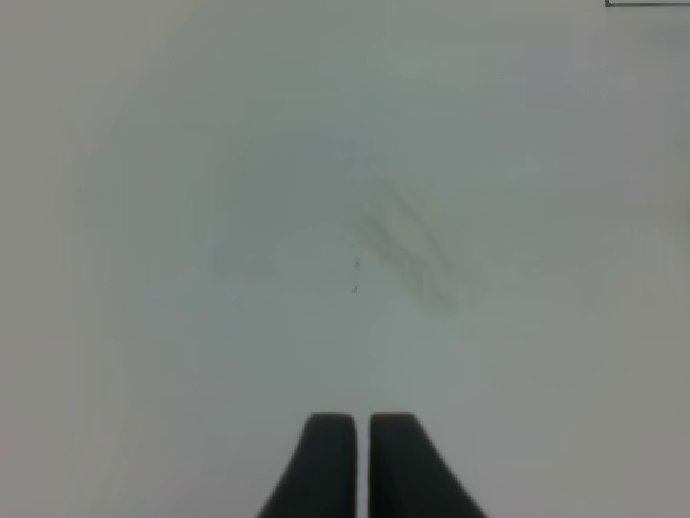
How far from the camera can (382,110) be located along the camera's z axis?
0.45 m

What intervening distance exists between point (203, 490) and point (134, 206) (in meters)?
0.14

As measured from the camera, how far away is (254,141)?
436mm

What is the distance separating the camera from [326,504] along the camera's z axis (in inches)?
3.73

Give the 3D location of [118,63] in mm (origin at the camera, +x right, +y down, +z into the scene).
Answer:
(-118, -101, 461)

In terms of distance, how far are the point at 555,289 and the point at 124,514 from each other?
203 mm

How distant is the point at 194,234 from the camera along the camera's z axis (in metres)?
0.40

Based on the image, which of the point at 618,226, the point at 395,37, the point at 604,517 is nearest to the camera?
the point at 604,517

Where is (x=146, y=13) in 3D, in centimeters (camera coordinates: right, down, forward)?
(-10.8, -13.4, 48.3)

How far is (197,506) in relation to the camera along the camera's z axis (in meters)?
0.33

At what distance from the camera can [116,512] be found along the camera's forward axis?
32.9 cm

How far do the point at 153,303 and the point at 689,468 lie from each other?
0.744 ft

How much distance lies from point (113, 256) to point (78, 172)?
0.05 meters

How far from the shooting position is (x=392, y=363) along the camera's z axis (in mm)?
371

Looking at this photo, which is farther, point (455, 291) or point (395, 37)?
point (395, 37)

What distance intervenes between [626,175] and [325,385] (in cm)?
19.0

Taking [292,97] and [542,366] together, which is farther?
[292,97]

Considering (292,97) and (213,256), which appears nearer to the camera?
(213,256)

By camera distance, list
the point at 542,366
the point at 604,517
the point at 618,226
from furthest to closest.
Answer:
1. the point at 618,226
2. the point at 542,366
3. the point at 604,517

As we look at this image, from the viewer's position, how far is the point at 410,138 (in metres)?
0.44

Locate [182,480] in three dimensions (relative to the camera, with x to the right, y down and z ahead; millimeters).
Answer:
(-61, 83, 337)

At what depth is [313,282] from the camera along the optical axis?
1.284 ft

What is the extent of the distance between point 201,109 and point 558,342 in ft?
0.68
